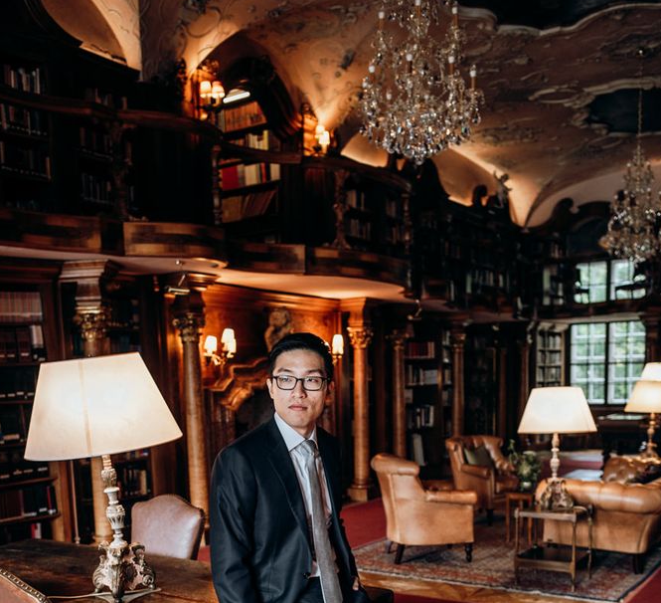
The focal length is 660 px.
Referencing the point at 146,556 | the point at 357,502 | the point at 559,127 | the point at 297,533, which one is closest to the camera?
the point at 297,533

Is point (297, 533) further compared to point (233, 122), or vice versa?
point (233, 122)

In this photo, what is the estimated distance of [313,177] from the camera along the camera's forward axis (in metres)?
7.37

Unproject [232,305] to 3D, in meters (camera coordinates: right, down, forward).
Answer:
(-1.09, 0.05, 7.36)

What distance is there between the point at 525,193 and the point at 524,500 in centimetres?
805

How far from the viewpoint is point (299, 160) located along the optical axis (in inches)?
267

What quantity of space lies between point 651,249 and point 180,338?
634 centimetres

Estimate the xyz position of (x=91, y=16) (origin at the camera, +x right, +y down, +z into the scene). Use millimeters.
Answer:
(-2182, -2605, 6005)

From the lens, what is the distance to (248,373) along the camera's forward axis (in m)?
7.32

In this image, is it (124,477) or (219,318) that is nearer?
(124,477)

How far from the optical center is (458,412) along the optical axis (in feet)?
36.0

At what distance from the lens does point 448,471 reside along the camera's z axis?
36.7ft

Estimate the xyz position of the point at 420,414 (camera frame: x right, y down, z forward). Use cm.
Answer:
(143, 179, 1055)

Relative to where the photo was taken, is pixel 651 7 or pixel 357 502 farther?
pixel 357 502

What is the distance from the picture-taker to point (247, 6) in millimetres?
6444

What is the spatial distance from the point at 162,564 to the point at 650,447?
6.02 m

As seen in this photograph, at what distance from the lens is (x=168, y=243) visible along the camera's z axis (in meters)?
5.20

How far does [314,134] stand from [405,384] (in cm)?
393

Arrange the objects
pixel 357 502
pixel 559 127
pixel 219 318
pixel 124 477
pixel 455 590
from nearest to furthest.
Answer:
pixel 455 590 < pixel 124 477 < pixel 219 318 < pixel 357 502 < pixel 559 127

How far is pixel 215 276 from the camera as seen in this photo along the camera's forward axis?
21.1 feet

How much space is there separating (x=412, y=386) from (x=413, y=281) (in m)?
2.37

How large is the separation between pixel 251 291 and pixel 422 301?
255 centimetres

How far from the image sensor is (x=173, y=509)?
129 inches
